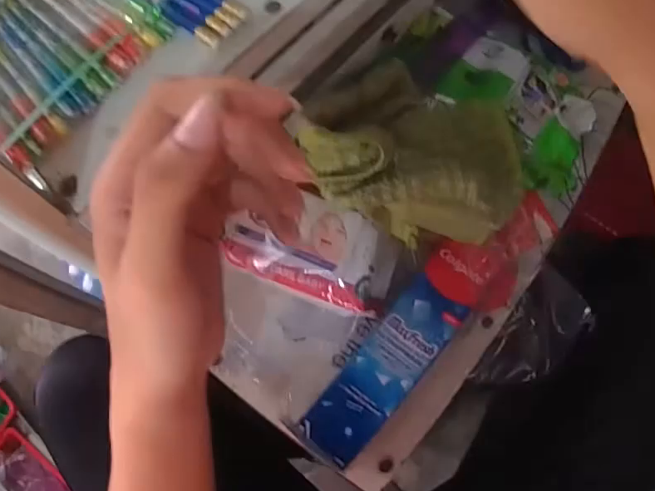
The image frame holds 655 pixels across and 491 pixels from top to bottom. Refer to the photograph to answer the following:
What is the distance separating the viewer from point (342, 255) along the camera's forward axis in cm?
42.2

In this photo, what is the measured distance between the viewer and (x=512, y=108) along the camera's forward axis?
44.0 cm

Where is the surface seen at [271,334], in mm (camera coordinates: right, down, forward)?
(-47, 76, 430)

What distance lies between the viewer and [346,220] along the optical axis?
42.6cm

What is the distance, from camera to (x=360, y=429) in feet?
1.220

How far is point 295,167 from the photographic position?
0.176 meters

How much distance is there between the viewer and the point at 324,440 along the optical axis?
369mm

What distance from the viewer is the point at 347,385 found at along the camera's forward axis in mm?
381

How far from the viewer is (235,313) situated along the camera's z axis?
0.431 metres

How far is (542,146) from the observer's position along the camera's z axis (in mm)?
451
